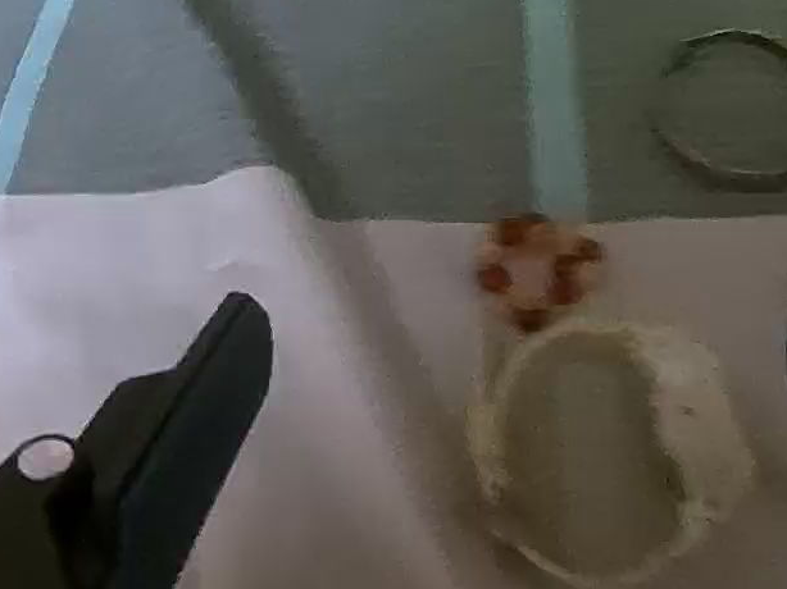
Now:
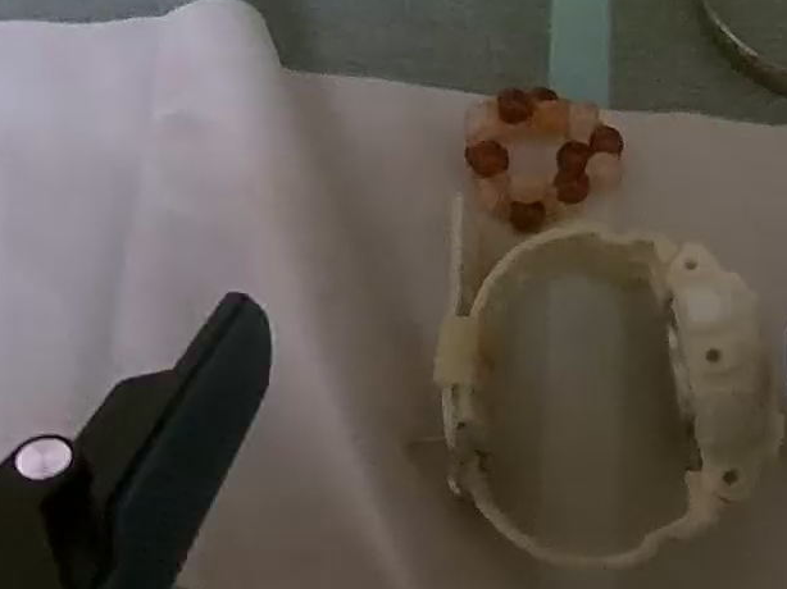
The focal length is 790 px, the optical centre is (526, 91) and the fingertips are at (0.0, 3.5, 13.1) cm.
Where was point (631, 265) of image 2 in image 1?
[619, 349]
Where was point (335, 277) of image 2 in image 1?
[380, 384]
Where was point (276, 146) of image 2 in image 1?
[318, 283]
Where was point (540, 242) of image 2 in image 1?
[543, 340]
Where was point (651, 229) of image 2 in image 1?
[632, 319]
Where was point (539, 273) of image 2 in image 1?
[547, 364]
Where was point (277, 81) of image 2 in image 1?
[313, 230]
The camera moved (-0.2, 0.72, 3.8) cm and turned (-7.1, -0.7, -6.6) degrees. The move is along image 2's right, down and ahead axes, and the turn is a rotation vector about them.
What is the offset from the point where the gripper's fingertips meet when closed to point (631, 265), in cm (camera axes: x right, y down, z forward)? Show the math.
Match in image 1: (619, 349)
Lens distortion: small
With the camera's turn undone = (619, 349) rotated by (7.1, 0.7, 6.6) degrees = (602, 254)
Shift in x = 602 - 631 = -29 px
Pixels from centre = 602 - 526 = 76 px
Depth = (focal length * move right - pixels from centre * move ahead) / shift = (790 * (-0.2) - 76 * 3.8) / (-29) = (-158 - 288.8) / (-29) = -446.8 / (-29) = 15.4 cm
Right of the camera = (x - centre x) * depth / focal length = (631 - 526) * 15.4 / 790 = 2.0 cm
Down from the camera = (y - centre y) * depth / focal length = (265 - 91) * 15.4 / 790 = 3.4 cm
From the fingertips = (right, down, depth) - fingertips = (2.0, 3.4, 15.4) - (0.0, 3.5, 13.1) = (2.0, -0.1, 2.3) cm
Is that point where the fingertips would close? no
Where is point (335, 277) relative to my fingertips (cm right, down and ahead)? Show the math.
Match in image 1: (380, 384)
Lens distortion: too large to triangulate
Estimated depth: about 15.6 cm
Right of the camera: about -3.9 cm
Down from the camera: about 3.8 cm
From the fingertips = (right, down, depth) - fingertips = (-3.9, 3.8, 15.6) - (0.0, 3.5, 13.1) = (-3.9, 0.3, 2.5) cm
Is that point where the fingertips would close? no
